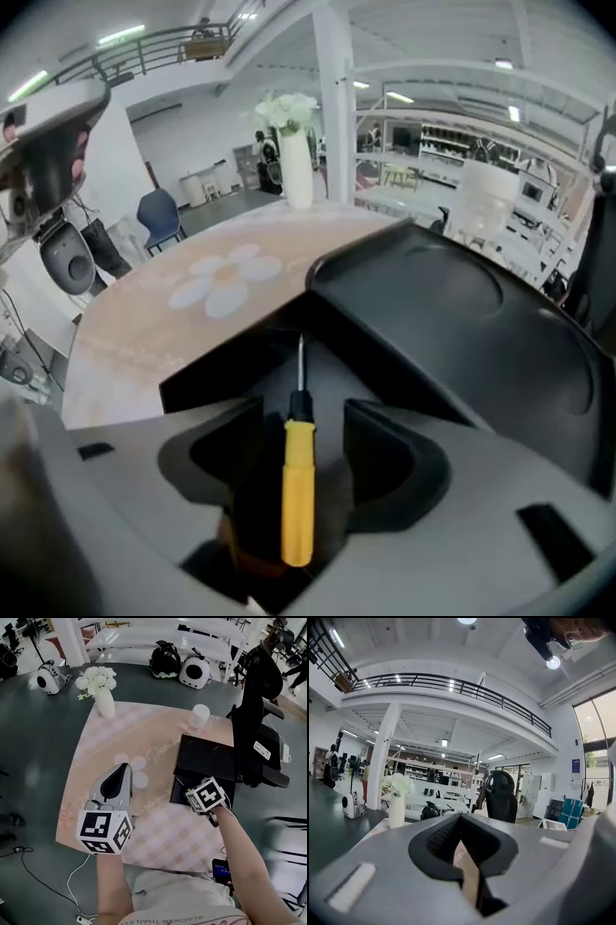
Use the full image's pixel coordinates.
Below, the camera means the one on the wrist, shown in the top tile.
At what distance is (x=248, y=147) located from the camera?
3.606 metres

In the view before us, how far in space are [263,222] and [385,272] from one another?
1.212 ft

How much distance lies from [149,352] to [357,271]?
0.872 ft

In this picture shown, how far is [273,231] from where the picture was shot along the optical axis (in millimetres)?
360

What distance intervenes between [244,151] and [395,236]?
5493 millimetres

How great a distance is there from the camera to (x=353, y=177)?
1.765 metres

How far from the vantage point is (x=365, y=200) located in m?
1.828

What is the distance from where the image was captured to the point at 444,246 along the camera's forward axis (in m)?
0.145

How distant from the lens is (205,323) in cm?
21.1

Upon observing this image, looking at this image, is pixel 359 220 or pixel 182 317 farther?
pixel 359 220

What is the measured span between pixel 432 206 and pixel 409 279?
207.8 cm

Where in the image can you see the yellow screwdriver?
(298, 495)

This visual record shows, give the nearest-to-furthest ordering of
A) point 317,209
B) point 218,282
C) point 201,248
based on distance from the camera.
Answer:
point 218,282, point 201,248, point 317,209

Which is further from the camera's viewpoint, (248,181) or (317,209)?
(248,181)

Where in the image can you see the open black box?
(460, 325)

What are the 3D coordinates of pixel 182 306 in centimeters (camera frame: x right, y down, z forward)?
(-18.6, -0.1, 23.7)

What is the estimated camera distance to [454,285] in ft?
0.385

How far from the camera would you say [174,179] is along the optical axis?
10.146 feet

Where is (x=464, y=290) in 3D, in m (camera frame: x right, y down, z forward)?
(0.121, -0.014, 0.114)
